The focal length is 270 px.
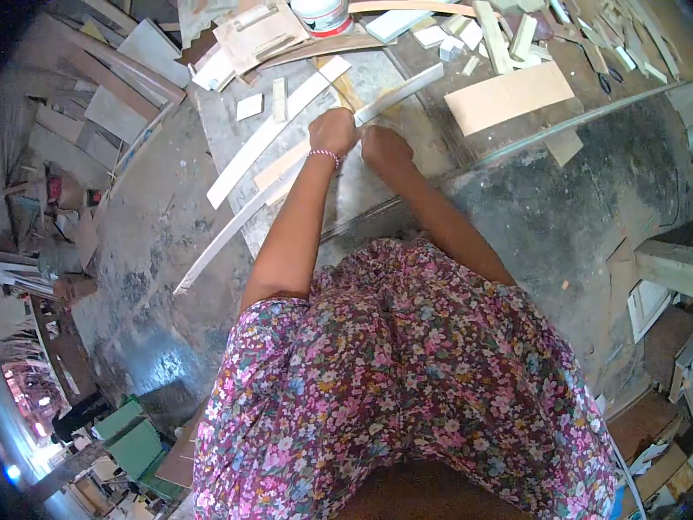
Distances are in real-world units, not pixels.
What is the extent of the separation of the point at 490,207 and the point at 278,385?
1308 mm

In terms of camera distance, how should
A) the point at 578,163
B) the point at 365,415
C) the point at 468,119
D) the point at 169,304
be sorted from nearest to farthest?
the point at 365,415, the point at 468,119, the point at 578,163, the point at 169,304

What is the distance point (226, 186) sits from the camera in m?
0.523

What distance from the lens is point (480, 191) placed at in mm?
1179

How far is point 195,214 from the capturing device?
1.613 meters

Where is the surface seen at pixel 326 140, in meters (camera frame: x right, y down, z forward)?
(-0.030, -0.171, 0.353)

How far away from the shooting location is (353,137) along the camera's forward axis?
37.0 cm

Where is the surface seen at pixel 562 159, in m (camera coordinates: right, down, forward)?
(1.222, -0.579, 1.065)

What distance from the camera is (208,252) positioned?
0.496 metres

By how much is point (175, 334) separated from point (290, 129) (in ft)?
7.568

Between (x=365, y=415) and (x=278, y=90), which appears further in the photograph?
(x=278, y=90)

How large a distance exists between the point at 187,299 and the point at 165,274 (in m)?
0.326

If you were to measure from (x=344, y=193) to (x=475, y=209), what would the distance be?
974 millimetres

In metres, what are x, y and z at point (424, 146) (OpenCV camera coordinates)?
(0.135, -0.201, 0.424)

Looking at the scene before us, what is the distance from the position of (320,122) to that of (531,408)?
428 mm

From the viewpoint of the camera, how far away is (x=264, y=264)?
26.2cm

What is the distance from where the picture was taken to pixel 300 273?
276 millimetres

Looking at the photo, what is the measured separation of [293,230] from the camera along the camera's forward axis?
279 millimetres

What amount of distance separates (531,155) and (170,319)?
2949 millimetres

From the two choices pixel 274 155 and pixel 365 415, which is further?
pixel 274 155

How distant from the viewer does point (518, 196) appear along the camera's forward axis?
3.732 ft

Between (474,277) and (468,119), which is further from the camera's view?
(468,119)

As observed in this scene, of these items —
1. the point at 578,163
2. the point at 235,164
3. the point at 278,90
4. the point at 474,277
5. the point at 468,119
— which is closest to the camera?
the point at 474,277
